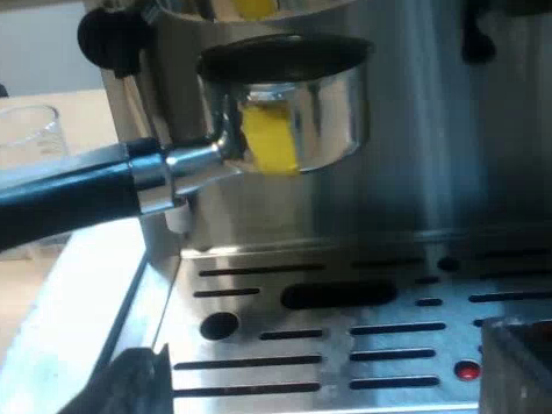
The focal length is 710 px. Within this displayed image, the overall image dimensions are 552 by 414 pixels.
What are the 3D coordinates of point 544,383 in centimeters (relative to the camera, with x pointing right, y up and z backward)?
(3.5, -2.3, -9.2)

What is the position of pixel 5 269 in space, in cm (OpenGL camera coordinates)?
(-18.9, -4.4, -51.0)

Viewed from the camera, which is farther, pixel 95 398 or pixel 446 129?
pixel 446 129

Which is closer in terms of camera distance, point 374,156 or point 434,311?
point 434,311

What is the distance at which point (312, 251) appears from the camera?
371mm

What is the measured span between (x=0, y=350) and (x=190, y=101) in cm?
20.8

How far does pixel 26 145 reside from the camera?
41.0 cm

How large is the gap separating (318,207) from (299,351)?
0.274 feet

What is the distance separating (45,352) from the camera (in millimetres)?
350

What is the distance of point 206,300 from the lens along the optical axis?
13.86 inches

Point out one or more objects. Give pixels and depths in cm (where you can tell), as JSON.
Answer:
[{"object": "metal holder", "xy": [300, 107], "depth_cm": 22.9}, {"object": "measuring glass", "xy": [15, 136]}]

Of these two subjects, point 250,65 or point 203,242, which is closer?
point 250,65

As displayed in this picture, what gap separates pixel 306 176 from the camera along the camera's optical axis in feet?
1.170

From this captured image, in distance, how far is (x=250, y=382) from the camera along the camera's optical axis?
11.92 inches

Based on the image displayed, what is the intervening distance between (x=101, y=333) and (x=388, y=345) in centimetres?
14.3

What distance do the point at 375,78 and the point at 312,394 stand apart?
145mm

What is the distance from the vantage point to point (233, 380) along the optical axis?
30.5cm

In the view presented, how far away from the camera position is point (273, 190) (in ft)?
1.189
